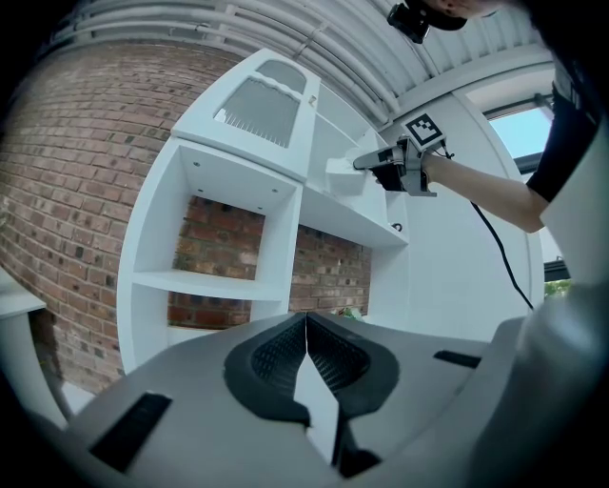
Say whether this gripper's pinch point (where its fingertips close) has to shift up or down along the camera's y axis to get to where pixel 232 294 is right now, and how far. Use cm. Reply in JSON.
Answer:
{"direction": "down", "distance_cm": 3.1}

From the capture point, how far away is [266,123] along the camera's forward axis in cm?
27.6

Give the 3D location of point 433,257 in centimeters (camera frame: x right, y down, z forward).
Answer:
(63.1, 7.2, 56.3)

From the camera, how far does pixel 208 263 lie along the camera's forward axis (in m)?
0.444

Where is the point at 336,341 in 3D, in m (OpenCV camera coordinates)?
(0.018, 0.056, 0.072)

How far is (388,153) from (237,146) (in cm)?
29.4

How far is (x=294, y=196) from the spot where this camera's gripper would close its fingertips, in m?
0.256

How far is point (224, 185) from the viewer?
314mm

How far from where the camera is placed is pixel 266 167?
0.892ft

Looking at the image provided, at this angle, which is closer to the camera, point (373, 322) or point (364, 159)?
point (364, 159)

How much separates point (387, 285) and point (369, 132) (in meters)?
0.885

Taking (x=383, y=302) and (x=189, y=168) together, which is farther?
(x=383, y=302)

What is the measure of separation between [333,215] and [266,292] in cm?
33.2

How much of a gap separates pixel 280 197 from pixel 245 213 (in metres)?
0.246

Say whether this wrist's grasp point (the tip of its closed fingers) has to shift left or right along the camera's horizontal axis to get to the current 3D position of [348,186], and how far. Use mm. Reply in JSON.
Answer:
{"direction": "right", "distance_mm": 95}

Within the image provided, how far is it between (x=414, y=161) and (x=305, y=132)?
0.275m

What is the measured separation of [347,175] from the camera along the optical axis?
29.4 cm

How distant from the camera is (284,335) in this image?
0.078 meters

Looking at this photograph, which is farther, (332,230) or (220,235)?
(332,230)

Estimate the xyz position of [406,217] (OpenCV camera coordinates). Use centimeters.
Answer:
(57.8, -14.4, 70.6)

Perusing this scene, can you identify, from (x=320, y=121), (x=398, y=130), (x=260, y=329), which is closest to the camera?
(x=260, y=329)

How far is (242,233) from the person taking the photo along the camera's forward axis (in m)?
0.523

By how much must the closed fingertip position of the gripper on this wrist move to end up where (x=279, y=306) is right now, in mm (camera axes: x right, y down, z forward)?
(-56, 68, 151)

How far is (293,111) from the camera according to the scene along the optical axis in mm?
327

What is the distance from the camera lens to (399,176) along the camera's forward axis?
0.864 feet

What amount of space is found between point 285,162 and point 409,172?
0.823ft

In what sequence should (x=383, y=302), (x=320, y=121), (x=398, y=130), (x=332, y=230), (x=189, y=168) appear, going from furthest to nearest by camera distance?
(x=398, y=130) > (x=383, y=302) > (x=332, y=230) > (x=320, y=121) > (x=189, y=168)
